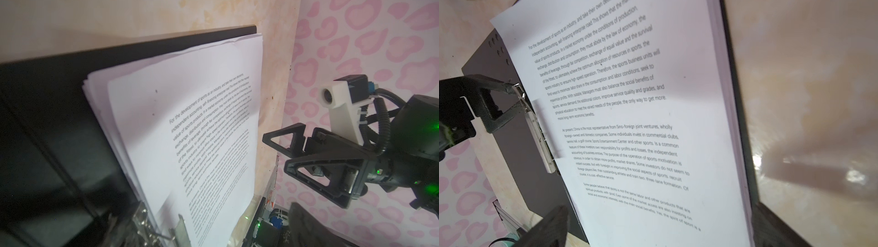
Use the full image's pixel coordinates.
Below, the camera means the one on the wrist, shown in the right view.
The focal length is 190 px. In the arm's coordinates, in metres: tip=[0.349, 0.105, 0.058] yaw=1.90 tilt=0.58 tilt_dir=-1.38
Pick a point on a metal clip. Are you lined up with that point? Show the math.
Metal clip: at (538, 136)
Going straight down, the gripper lands at: (690, 164)
Error right in the image ≈ -0.204 m
Error up in the image ≈ -0.042 m (as if seen from straight overhead; perspective puts the point's pixel above the landing spot)
Image right, in the arm's axes = (cos(yaw), sin(yaw)) = (cos(1.90), sin(1.90)) = (-0.323, 0.946)
Image up, in the arm's axes = (-sin(yaw), cos(yaw)) = (-0.946, -0.323)
Move = error right · image right + error up · image up = -0.204 · (-0.323, 0.946) + (-0.042) · (-0.946, -0.323) = (0.106, -0.179) m
Target = tip + move = (0.349, 0.105) + (0.106, -0.179) = (0.455, -0.074) m
Length of the move = √(0.106² + (-0.179)²) = 0.208 m
Lined up (within 0.02 m)? 0.208 ≥ 0.02, so no
